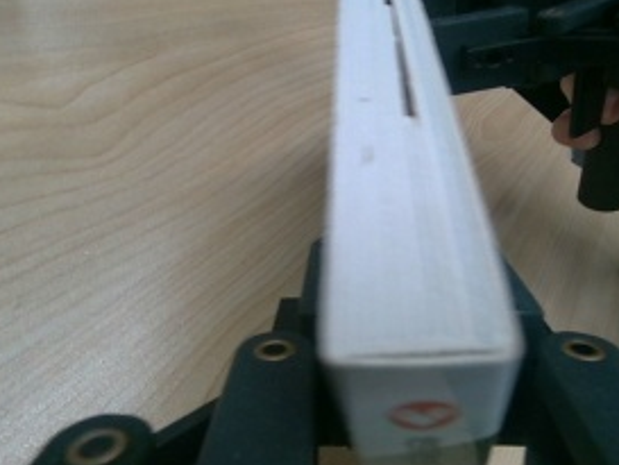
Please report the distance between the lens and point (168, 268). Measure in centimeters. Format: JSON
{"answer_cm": 16.5}

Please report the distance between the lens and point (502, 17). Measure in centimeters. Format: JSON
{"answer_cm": 14.8}

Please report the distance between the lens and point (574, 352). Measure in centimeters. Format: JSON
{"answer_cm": 6.9}

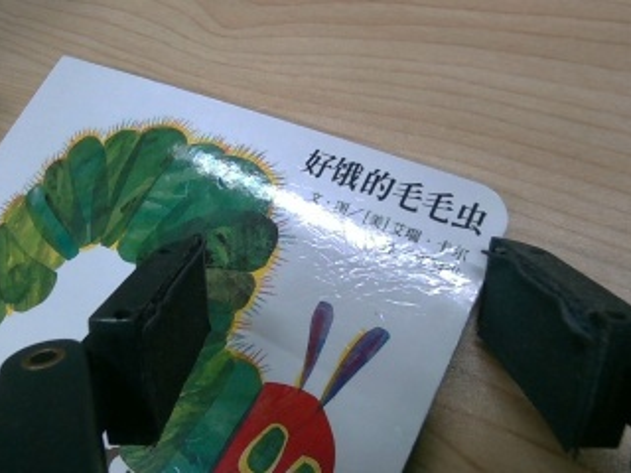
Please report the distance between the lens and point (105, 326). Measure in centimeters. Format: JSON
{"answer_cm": 6.5}

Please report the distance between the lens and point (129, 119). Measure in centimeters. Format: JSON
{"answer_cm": 16.9}

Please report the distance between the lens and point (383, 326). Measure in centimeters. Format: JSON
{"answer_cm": 11.4}

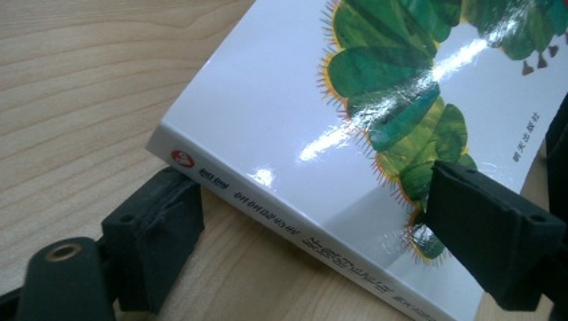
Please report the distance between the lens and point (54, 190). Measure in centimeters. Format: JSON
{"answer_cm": 8.9}

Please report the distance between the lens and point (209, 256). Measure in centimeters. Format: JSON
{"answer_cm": 9.8}

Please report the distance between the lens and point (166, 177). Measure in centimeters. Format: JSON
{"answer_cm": 7.8}

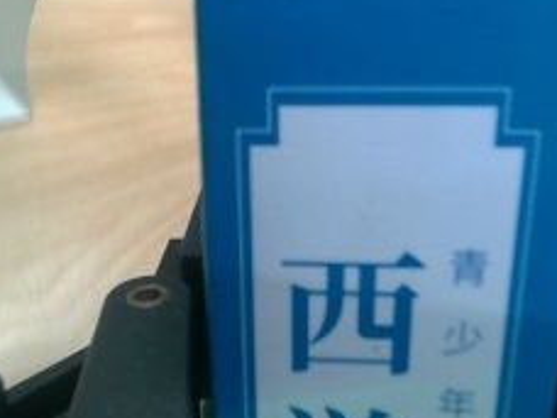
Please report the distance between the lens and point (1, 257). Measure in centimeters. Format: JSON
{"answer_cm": 23.0}

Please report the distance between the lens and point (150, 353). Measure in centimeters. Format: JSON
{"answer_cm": 6.8}

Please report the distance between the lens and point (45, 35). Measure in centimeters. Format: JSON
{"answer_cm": 34.4}

